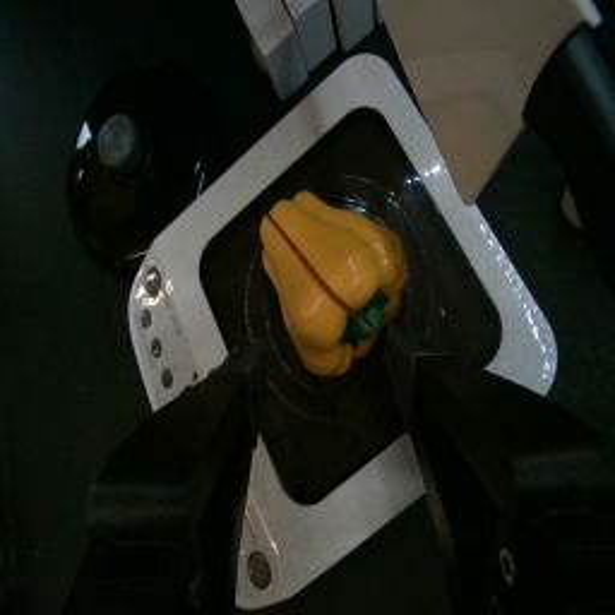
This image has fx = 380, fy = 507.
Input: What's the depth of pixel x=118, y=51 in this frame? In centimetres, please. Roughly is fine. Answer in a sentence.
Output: The distance from the camera to pixel x=118, y=51 is 30 centimeters.
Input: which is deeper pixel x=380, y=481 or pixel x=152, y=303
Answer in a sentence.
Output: Between pixel x=152, y=303 and pixel x=380, y=481, the one that lies farther from the camera is pixel x=152, y=303.
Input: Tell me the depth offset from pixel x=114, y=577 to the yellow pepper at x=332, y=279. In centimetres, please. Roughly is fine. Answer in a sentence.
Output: Relative to the camera, the yellow pepper at x=332, y=279 is deeper than pixel x=114, y=577 by 9 centimeters.
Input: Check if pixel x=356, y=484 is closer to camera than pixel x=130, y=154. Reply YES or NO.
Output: YES
